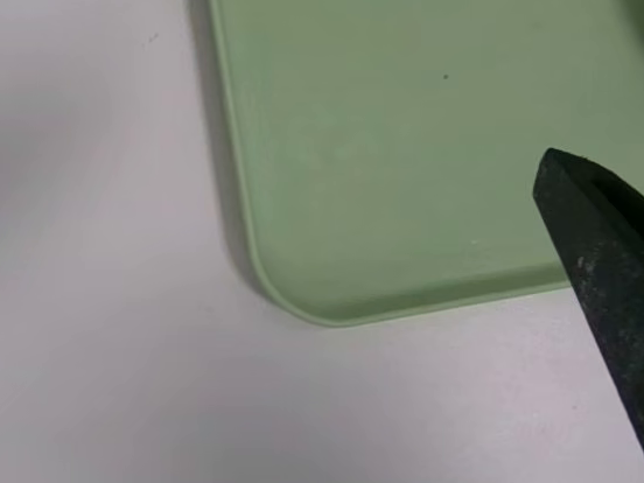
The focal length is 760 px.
The camera sees point (399,477) at a depth of 31 cm.
Looking through the camera, point (334,82) is about 29 cm away.
The direct distance between point (334,82) and point (30,309) works out to 14 cm.
The camera is separated from point (386,62) by 30 cm.
The photo places point (103,398) at a depth of 28 cm.
The photo places point (546,35) at a depth of 31 cm.
The range from the camera to point (88,51) is 27 cm.
From where the picture was taken, point (30,309) is about 27 cm away.
